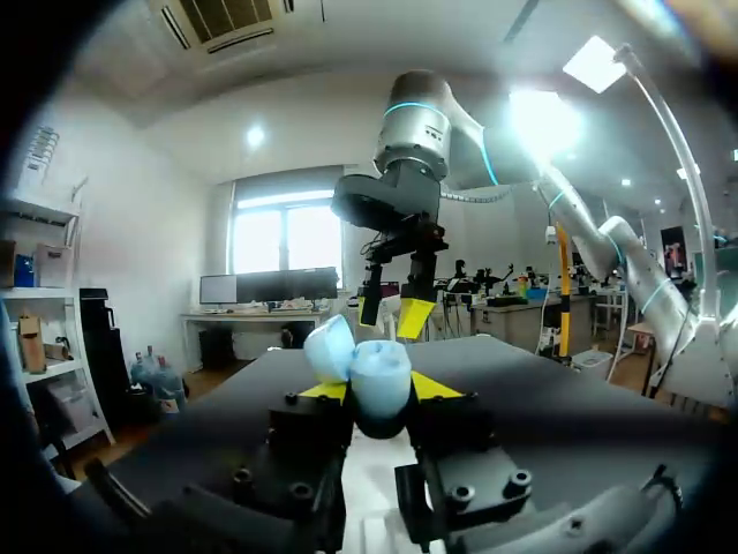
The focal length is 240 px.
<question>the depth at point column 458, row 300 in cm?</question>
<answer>210 cm.</answer>
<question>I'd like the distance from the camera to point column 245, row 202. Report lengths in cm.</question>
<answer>The depth is 283 cm.</answer>
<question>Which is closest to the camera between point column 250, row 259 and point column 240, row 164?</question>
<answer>I'd say point column 240, row 164.</answer>
